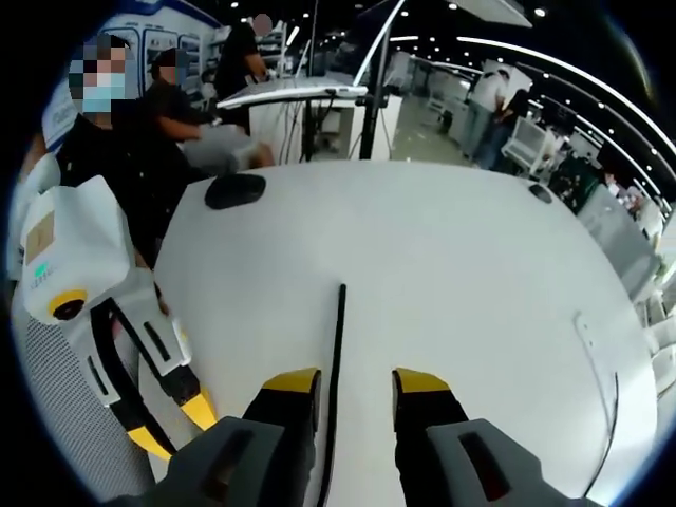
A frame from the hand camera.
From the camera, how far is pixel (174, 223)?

Around 26.1 cm

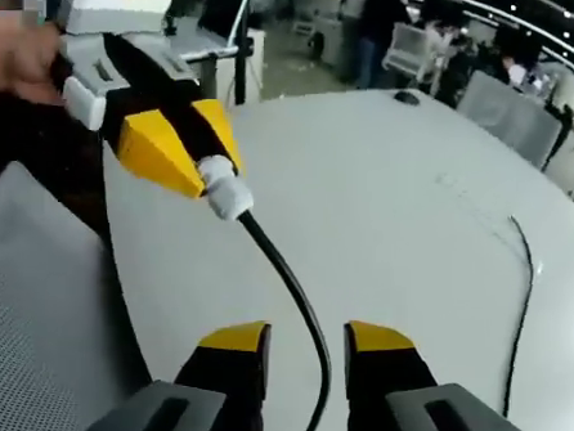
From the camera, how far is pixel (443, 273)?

Around 34.4 cm

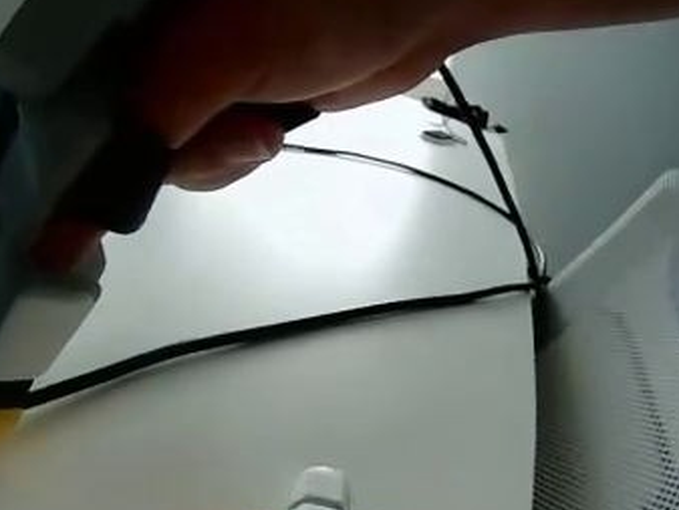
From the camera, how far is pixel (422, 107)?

Around 161.5 cm

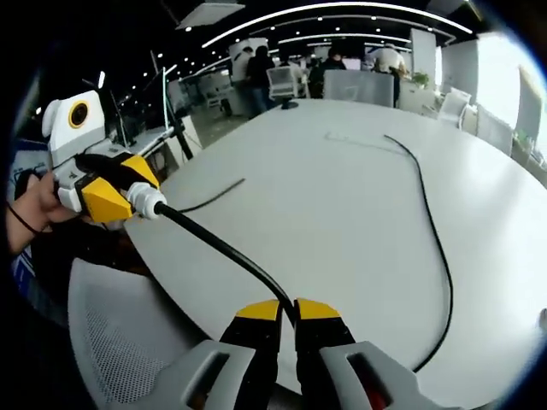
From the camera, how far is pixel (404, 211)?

Around 28.3 cm

